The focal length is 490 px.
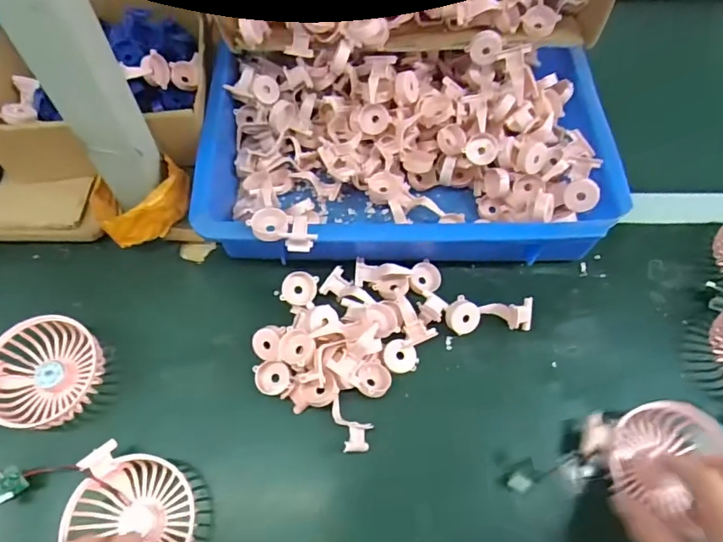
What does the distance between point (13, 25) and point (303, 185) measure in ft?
0.86

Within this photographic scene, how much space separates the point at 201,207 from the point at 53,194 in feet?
0.55

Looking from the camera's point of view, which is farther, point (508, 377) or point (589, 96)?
point (589, 96)

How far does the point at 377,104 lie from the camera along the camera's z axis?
17.89 inches

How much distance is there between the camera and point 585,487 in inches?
14.68

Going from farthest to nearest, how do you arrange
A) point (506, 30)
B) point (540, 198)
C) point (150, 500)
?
point (506, 30) → point (540, 198) → point (150, 500)

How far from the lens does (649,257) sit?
1.556ft

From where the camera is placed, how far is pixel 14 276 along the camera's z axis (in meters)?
0.44

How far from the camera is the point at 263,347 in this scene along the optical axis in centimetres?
40.5

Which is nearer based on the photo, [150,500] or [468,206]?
[150,500]

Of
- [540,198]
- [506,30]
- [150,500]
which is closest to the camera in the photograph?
[150,500]

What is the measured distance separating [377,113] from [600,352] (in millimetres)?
292

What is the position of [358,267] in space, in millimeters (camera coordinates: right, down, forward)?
(-3, -3, 443)

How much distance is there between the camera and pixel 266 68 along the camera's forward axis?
0.49 meters

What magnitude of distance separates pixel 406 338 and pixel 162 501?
22.9cm

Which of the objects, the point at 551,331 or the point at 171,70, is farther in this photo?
the point at 171,70

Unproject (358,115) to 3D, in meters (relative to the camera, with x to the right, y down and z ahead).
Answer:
(-0.003, -0.150, 0.466)

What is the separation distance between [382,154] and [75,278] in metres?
0.31

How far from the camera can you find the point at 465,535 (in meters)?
0.37

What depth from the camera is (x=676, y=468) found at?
0.34m

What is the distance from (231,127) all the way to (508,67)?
26.6cm

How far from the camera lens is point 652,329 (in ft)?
1.42

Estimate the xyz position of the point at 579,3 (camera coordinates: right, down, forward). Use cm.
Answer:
(20.3, -24.9, 46.0)
